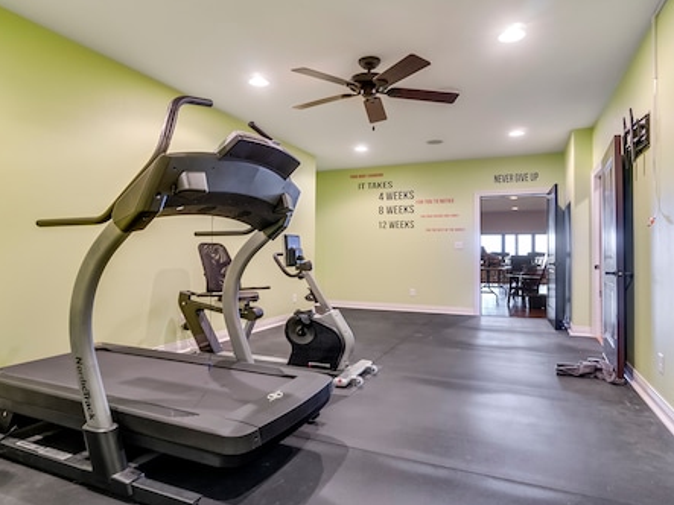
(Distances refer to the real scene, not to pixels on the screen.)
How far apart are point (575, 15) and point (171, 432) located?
3.49m

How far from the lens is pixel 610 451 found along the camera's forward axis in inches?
82.6

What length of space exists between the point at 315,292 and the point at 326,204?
4.53 meters

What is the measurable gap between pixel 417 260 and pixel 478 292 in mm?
1147

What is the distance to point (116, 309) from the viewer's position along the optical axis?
11.3 feet

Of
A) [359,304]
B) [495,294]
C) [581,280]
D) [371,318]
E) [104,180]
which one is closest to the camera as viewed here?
[104,180]

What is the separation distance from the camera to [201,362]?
9.08 ft

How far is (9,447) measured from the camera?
6.49 ft

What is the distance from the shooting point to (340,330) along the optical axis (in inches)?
133

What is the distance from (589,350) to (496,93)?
289 cm

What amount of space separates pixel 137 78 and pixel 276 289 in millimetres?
3151

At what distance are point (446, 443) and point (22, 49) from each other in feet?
12.4

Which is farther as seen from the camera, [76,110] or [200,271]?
[200,271]

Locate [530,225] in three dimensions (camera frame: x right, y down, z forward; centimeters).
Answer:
(711, -99, 1470)

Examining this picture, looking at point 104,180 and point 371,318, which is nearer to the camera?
point 104,180

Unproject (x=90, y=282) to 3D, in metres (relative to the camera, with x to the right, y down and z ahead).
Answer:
(-1.08, 0.13, 1.75)

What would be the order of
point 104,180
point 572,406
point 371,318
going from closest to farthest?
1. point 572,406
2. point 104,180
3. point 371,318

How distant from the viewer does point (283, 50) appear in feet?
10.5

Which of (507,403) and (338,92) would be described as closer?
(507,403)

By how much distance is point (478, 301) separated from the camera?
6.73 m

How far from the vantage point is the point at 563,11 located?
2.66 m

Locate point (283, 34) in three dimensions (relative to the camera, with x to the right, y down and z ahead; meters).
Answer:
(-0.40, -1.63, 2.96)

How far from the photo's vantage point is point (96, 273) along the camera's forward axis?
1.75m
